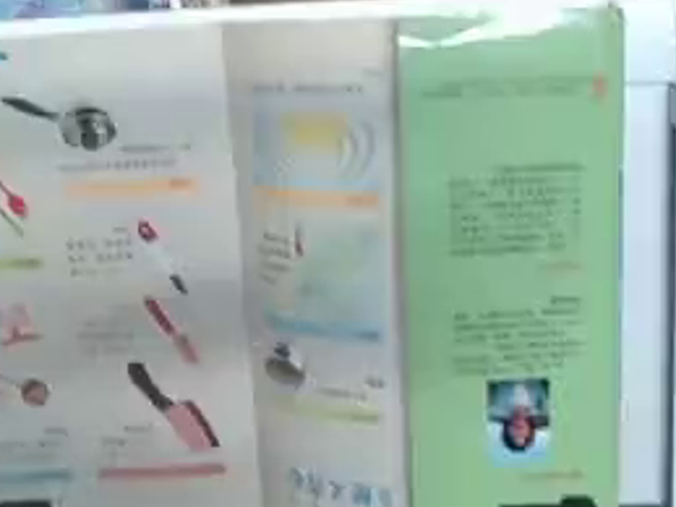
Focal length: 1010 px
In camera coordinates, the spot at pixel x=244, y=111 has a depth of 432 mm.
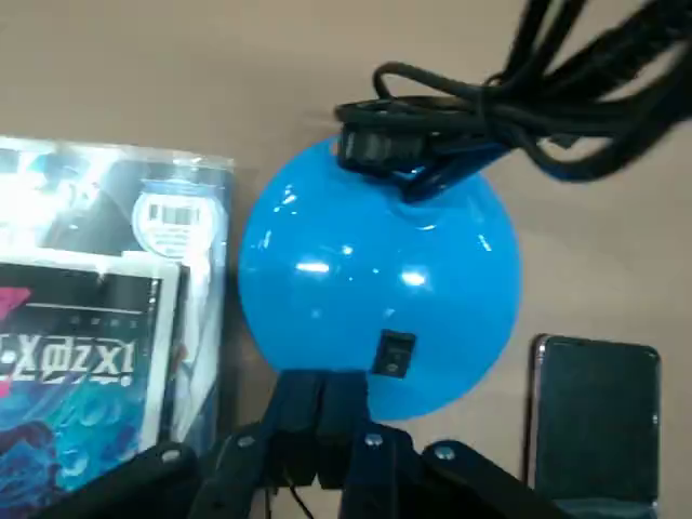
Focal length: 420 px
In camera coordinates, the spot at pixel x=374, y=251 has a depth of 196 mm.
